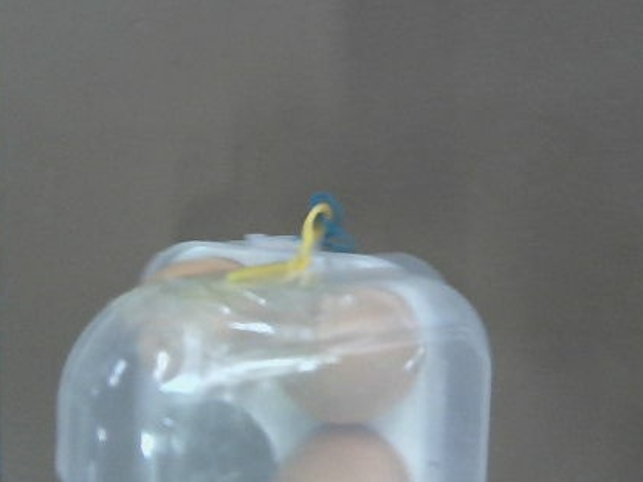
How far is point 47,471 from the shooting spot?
1.064 ft

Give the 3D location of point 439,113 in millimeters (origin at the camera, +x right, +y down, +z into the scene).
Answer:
(40, -43, 241)

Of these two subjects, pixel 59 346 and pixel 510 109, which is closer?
pixel 510 109

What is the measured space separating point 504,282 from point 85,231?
17.4 centimetres

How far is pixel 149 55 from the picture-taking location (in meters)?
0.288

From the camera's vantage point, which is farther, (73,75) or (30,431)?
(30,431)

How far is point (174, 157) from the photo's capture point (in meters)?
0.287

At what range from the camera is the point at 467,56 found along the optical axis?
235 millimetres

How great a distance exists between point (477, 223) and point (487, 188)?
1.2 cm

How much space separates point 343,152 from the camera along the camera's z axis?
25.7cm

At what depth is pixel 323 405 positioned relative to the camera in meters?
0.237

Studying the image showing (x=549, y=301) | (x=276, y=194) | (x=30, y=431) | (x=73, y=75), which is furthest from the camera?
(x=30, y=431)

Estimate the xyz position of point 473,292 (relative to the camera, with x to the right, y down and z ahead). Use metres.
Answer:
(0.051, 0.017, 0.241)

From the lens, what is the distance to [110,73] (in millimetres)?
296

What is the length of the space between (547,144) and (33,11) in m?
0.224

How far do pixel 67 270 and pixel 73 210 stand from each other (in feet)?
0.085

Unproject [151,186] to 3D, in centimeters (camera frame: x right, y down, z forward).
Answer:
(-6.8, -2.2, 29.2)

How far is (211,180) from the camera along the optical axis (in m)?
0.280

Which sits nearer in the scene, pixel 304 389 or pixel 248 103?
pixel 304 389

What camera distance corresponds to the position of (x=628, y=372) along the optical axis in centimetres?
22.2

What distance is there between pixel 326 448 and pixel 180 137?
0.131m

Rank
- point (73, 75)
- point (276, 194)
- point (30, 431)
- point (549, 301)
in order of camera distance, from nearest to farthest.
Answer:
1. point (549, 301)
2. point (276, 194)
3. point (73, 75)
4. point (30, 431)

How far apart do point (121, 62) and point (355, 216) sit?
119mm
